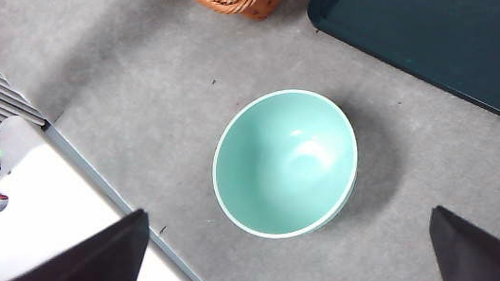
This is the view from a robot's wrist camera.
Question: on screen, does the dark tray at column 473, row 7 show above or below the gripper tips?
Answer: above

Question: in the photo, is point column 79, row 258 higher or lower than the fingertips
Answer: lower

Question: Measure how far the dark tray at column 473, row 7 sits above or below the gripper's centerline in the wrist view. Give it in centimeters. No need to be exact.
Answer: 3 up

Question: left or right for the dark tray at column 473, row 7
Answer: right

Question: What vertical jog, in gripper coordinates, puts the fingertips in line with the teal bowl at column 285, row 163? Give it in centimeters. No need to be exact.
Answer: 11 down

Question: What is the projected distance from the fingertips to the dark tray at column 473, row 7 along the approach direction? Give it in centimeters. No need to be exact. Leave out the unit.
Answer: 29

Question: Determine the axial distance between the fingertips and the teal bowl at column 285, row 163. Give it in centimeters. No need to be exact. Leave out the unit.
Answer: 24

